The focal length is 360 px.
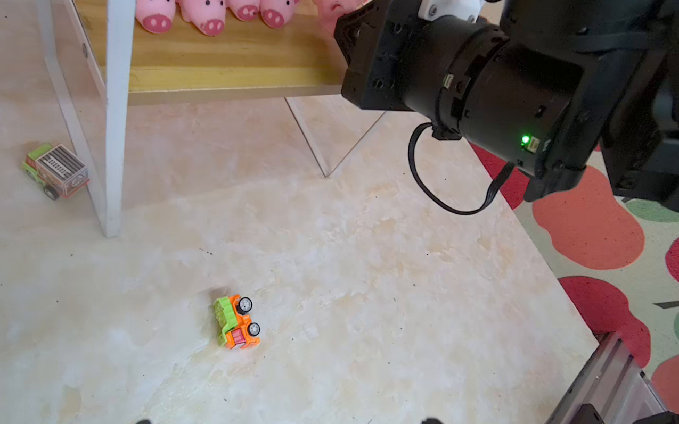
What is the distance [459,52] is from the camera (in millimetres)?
224

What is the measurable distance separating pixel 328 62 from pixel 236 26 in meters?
0.083

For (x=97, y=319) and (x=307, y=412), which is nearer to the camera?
(x=97, y=319)

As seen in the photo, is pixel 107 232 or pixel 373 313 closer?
pixel 107 232

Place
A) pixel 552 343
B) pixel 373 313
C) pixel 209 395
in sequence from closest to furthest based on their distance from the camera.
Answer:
1. pixel 209 395
2. pixel 373 313
3. pixel 552 343

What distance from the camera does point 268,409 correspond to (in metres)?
0.311

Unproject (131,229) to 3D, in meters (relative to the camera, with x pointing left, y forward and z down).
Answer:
(0.198, 0.314, 0.015)

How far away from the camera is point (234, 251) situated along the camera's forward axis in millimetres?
365

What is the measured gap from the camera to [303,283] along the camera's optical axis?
394mm

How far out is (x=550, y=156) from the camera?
0.647ft

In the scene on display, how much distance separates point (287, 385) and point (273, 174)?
0.232 meters

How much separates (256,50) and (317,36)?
0.077m

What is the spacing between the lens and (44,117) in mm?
315

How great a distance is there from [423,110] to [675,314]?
67.4 centimetres

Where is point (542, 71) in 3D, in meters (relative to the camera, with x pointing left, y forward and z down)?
(-0.097, 0.194, -0.064)

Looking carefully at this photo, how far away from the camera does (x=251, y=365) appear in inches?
12.62

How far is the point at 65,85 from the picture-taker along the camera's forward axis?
1.119 feet
